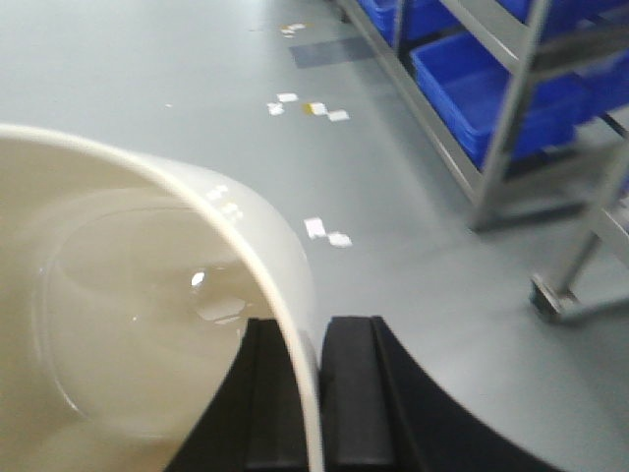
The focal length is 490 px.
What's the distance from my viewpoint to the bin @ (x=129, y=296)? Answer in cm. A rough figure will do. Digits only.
18

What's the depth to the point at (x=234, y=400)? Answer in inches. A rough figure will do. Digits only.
3

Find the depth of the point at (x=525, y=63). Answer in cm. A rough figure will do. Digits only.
105

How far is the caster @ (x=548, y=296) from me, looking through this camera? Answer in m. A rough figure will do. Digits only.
1.19

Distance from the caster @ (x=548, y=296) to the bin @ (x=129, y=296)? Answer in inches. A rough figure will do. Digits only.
47

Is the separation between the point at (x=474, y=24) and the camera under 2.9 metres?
Yes

